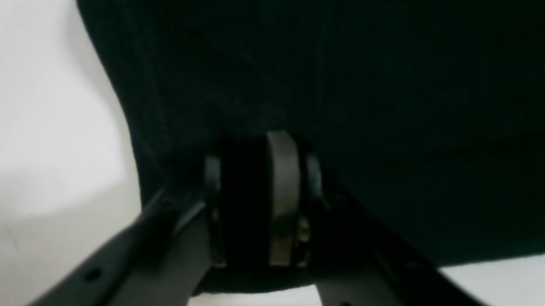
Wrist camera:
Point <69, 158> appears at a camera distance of 133 mm.
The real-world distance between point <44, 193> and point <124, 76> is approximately 78 mm.
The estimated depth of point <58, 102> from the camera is 128 mm.
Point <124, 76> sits 114 mm from the camera.
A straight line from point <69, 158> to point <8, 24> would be 60 mm long.
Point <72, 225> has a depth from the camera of 141 mm.
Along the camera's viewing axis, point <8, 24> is 126 mm out.
